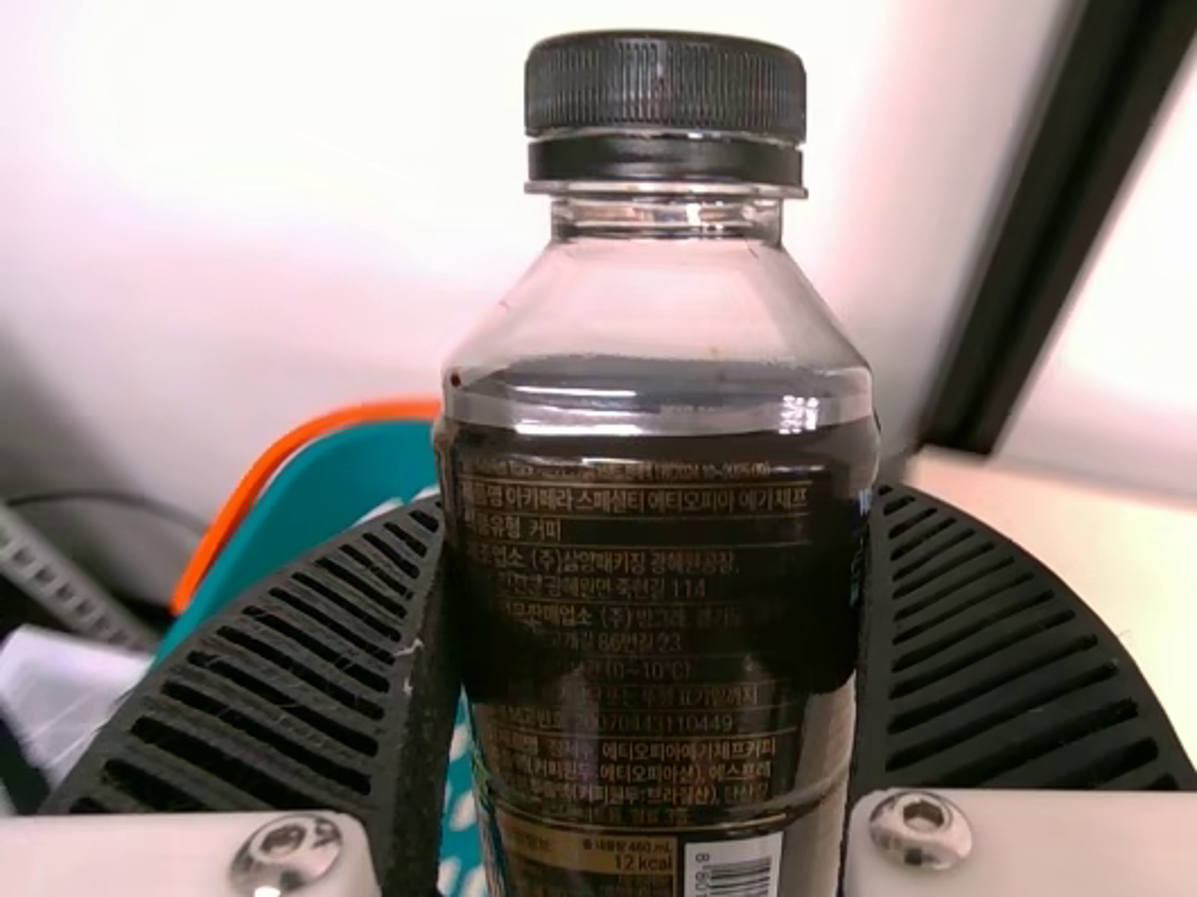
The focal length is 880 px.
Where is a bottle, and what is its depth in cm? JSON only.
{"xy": [660, 428], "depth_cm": 9.7}
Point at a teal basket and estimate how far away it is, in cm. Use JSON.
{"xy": [357, 468], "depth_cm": 41.0}
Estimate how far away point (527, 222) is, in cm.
47.7
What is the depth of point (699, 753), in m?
0.106
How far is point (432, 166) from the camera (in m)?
0.464
